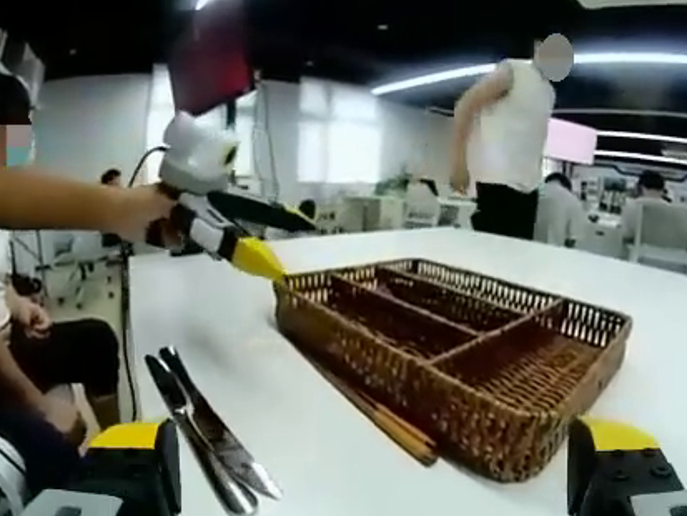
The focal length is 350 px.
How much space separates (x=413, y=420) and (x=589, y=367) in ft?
0.74

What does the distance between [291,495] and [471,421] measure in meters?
0.12

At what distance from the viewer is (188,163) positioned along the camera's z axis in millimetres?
323

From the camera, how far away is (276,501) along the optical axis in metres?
0.17

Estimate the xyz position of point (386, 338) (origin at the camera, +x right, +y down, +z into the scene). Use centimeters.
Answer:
(4.8, 8.9, 38.0)

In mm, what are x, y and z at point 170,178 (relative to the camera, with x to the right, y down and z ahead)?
(-177, -83, 324)

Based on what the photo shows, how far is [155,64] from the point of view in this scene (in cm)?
324.7

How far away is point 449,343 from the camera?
32.0 centimetres

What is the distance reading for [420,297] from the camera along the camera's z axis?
461 millimetres

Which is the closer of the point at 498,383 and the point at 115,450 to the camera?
the point at 115,450

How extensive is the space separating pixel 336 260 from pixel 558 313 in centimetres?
51.6

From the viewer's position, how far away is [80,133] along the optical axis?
2.93m

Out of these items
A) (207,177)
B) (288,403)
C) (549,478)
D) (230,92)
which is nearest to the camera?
(549,478)

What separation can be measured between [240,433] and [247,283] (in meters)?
0.44

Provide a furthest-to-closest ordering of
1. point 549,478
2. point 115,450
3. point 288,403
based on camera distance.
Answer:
point 288,403 > point 549,478 > point 115,450

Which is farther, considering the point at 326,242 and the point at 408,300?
the point at 326,242

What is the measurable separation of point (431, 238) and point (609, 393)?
35.26 inches

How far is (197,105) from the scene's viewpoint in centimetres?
101.1

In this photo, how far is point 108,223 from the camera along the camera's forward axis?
32.3 centimetres

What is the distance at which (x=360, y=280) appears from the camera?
0.51 m

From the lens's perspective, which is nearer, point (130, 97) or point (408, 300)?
point (408, 300)

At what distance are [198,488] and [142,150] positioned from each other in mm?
4102

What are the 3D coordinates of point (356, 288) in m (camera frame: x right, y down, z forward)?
(0.016, 0.038, 0.434)
